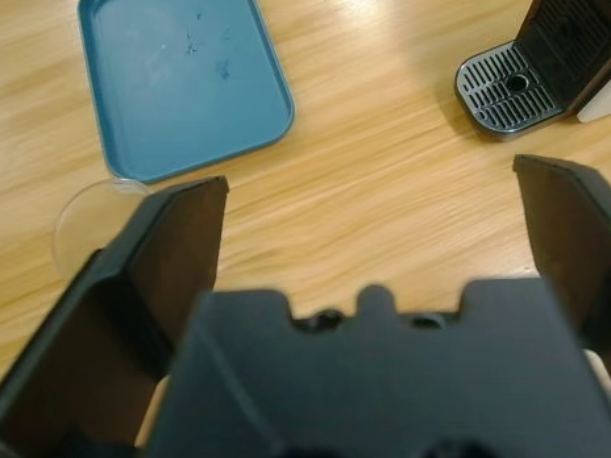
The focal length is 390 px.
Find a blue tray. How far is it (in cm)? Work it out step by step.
Position in the image: (190, 88)
Edges: (93, 90), (267, 37)
Apparent size = √((267 − 93)² + (90 − 37)²) = 182 px
Actual size ≈ 17.1 cm
Distance = focal length × actual size / apparent size = 390 × 17.1 / 182 = 36.6 cm
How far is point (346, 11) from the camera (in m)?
0.399
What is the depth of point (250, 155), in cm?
35.1
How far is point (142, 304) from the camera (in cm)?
7.6
